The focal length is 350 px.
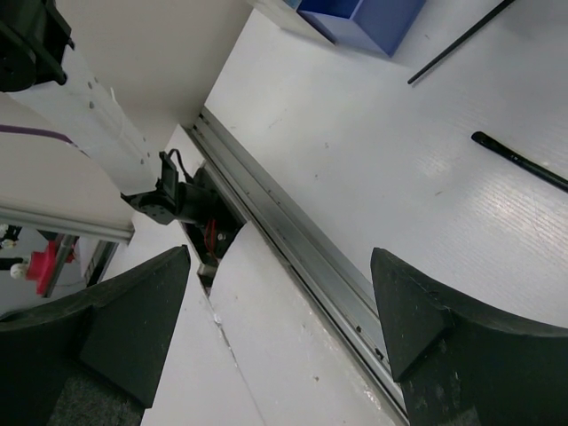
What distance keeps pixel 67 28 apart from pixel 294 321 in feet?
1.218

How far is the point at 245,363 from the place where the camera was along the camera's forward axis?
44.6cm

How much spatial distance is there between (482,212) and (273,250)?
256mm

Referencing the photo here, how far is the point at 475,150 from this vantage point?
303 mm

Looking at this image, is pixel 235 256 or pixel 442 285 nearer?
pixel 442 285

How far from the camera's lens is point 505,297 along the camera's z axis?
0.856ft

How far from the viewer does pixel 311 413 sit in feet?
1.160

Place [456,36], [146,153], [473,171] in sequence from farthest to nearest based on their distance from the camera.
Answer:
[146,153], [456,36], [473,171]

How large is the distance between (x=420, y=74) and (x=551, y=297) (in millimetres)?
241

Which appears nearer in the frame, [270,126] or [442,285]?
[442,285]

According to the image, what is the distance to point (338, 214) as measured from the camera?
39.9 centimetres

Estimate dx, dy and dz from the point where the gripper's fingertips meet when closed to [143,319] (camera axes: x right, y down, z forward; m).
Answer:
(-0.039, 0.014, -0.044)

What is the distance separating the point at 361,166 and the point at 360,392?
23.0 cm

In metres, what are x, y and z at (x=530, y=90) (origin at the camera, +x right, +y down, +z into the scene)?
(0.195, -0.099, 0.282)

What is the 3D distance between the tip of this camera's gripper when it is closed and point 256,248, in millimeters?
333

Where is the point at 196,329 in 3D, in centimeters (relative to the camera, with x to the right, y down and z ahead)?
(-15.1, 18.9, 55.1)

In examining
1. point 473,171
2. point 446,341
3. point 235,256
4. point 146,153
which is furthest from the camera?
point 235,256

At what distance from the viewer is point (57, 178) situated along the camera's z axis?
718mm

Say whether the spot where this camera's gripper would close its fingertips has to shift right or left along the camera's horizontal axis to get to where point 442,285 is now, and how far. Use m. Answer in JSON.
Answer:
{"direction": "right", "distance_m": 0.049}

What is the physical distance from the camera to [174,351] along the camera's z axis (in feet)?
1.921

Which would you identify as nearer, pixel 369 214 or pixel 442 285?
pixel 442 285

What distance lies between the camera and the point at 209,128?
707 mm

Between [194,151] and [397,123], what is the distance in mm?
447

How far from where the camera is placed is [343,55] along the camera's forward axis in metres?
0.458

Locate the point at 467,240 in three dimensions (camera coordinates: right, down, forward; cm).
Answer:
(14.7, 2.5, 29.0)

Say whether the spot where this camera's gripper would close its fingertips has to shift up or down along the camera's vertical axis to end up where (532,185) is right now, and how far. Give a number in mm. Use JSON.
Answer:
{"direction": "up", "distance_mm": 38}

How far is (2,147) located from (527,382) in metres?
0.841
